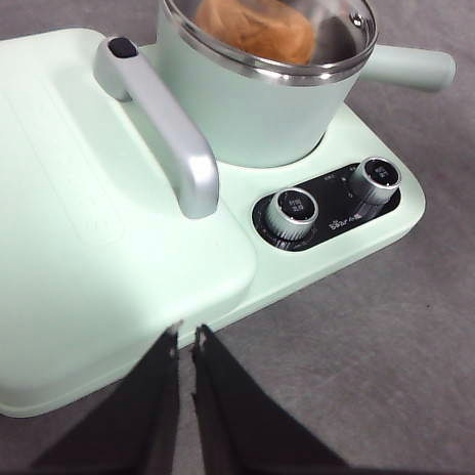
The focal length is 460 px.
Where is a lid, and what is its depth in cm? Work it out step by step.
Position in the image: (313, 40)
Opposite edges: (181, 34), (376, 34)
Apparent span = 376 - 181 = 195 px
Physical span ≈ 13.6 cm
Depth = focal length * physical span / apparent span = 460 * 13.6 / 195 = 32.1 cm
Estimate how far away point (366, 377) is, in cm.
34.4
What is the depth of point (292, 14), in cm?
34.0
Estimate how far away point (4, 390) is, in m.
0.224
